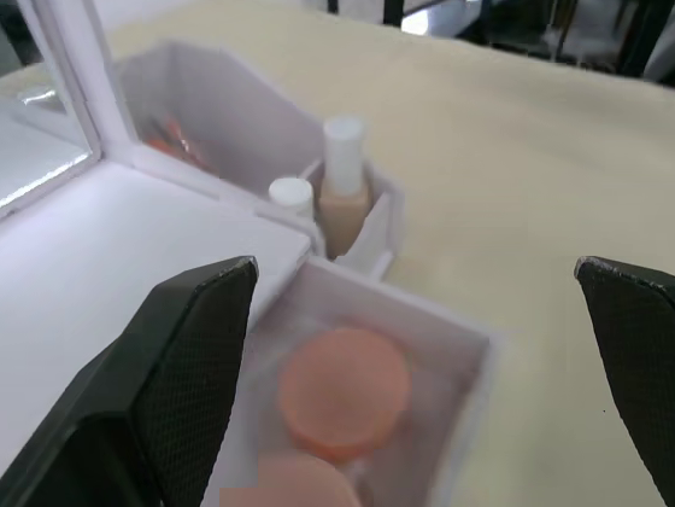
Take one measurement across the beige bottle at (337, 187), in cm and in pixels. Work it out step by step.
True span ≈ 3.2 cm
Opposite edges: (321, 187), (368, 187)
Span in the image = 368 − 321 = 47 px
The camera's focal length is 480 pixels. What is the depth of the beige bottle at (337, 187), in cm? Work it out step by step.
Depth = focal length × true span / span in the image = 480 × 3.2 / 47 = 32.7 cm
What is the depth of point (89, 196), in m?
0.23
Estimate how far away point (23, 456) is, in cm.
5.4
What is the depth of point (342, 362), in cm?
20.0
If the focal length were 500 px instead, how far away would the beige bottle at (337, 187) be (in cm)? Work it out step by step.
Depth = focal length × true span / span in the image = 500 × 3.2 / 47 = 34.0 cm
